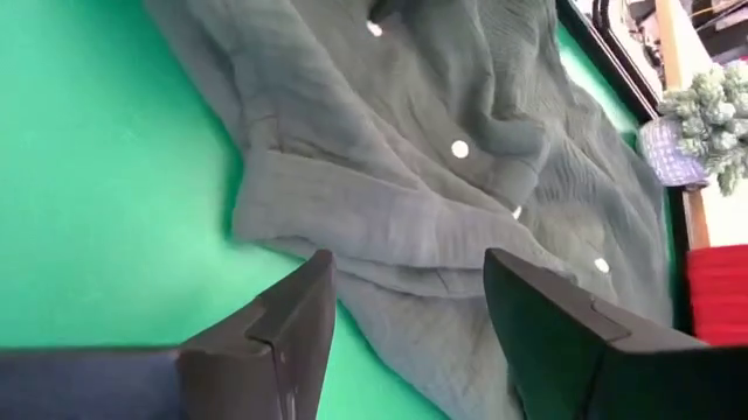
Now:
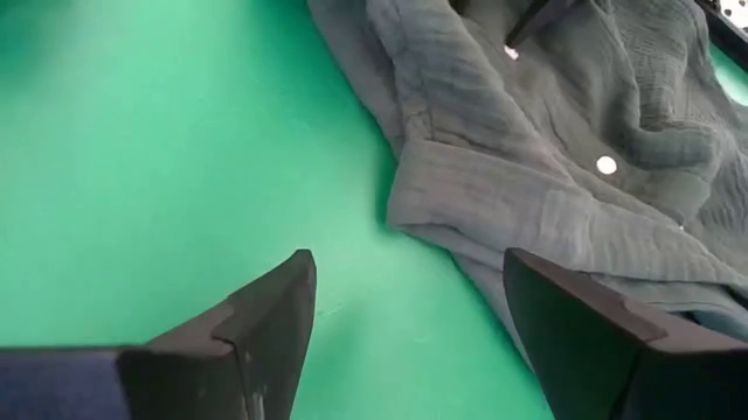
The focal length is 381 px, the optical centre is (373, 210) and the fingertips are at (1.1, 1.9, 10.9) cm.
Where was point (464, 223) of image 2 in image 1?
[315, 234]
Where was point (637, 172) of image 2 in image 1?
[485, 156]
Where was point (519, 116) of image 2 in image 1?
[368, 126]
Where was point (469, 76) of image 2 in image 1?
[313, 83]
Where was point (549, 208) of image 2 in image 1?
[397, 215]
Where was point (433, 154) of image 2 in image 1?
[279, 166]
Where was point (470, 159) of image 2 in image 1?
[318, 171]
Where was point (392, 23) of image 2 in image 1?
[223, 22]
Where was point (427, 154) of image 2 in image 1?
[273, 166]
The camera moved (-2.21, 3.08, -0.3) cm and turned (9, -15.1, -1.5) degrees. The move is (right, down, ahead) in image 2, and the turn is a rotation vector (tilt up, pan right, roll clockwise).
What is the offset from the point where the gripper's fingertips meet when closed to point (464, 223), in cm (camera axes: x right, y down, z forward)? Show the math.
In image 1: (315, 234)
Lens distortion: small
With the camera's turn undone = (315, 234) rotated by (-9, 15.1, 1.5) degrees = (415, 295)
Parallax in y = 295 − 223 = 72 px
Pixels from centre = 295 − 210 = 85 px
Depth = (focal length × move down − pixels from centre × move ahead) ÷ parallax = (381 × 3.08 − 85 × (-0.3)) ÷ 72 = (1173.48 − (-25.5)) ÷ 72 = 1198.98 ÷ 72 = 16.7 cm
Right of the camera = (x − centre x) × depth ÷ focal length = (464 − 373) × 16.7 ÷ 381 = 4.0 cm
Down from the camera = (y − centre y) × depth ÷ focal length = (223 − 210) × 16.7 ÷ 381 = 0.6 cm
Offset = (right, down, depth) − fingertips = (4.0, 0.6, 16.7) − (1.1, 1.9, 10.9) = (2.9, -1.3, 5.8) cm
Between the fingers? no
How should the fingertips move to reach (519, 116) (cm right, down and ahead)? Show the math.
In image 1: (368, 126)
Lens distortion: small
With the camera's turn undone = (368, 126) rotated by (-9, 15.1, 1.5) degrees = (471, 187)
Parallax in y = 187 − 116 = 71 px
Pixels from centre = 187 − 210 = -23 px
Depth = (focal length × move down − pixels from centre × move ahead) ÷ parallax = (381 × 3.08 − (-23) × (-0.3)) ÷ 71 = (1173.48 − 6.9) ÷ 71 = 1166.58 ÷ 71 = 16.4 cm
Right of the camera = (x − centre x) × depth ÷ focal length = (519 − 373) × 16.4 ÷ 381 = 6.3 cm
Down from the camera = (y − centre y) × depth ÷ focal length = (116 − 210) × 16.4 ÷ 381 = -4.0 cm
Offset = (right, down, depth) − fingertips = (6.3, -4.0, 16.4) − (1.1, 1.9, 10.9) = (5.2, -5.9, 5.5) cm
Between the fingers? no
